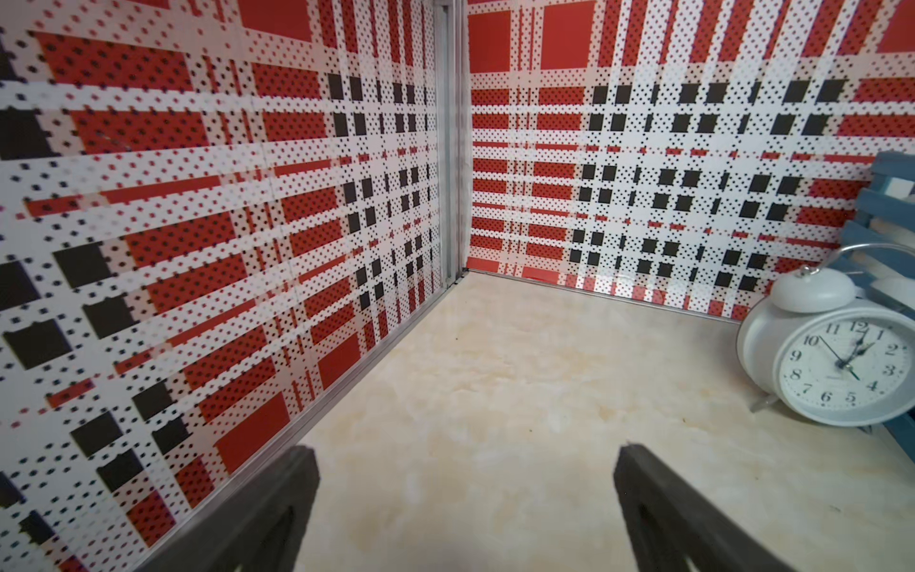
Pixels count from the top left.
How far is the white alarm clock displaced sideways from the gripper fingers? A rough figure will do.
308 mm right
